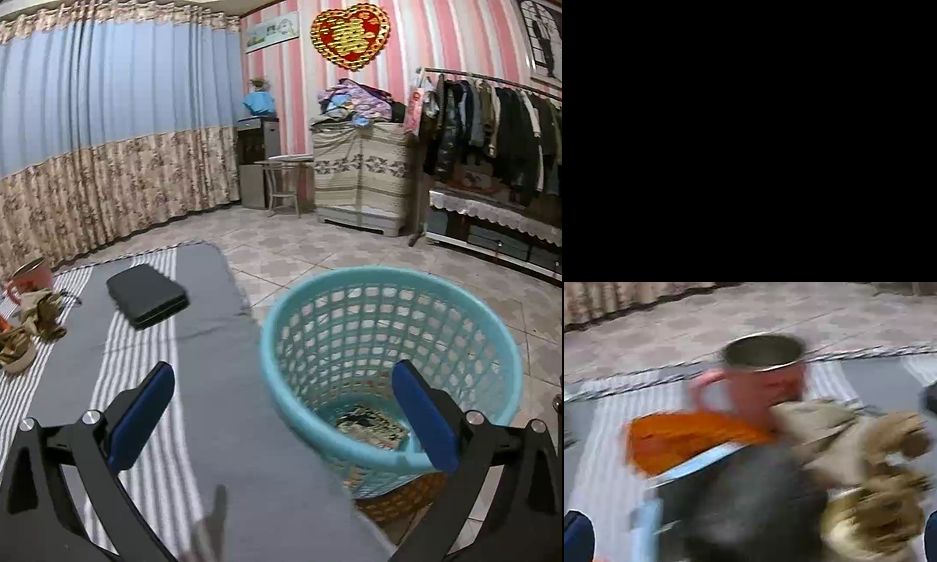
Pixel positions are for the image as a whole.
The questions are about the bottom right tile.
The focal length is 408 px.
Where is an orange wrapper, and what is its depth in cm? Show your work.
Location: (692, 444)
Opposite edges: (625, 453), (739, 417)
Span in the image = sqrt((739 - 625)^2 + (453 - 417)^2) = 120 px
Actual span ≈ 7.9 cm
Distance from the camera = focal length * actual span / span in the image = 408 * 7.9 / 120 = 26.9 cm
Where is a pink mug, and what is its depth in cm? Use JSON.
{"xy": [758, 378], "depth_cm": 31.9}
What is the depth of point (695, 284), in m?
2.580
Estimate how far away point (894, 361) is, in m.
0.470
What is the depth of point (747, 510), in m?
0.203
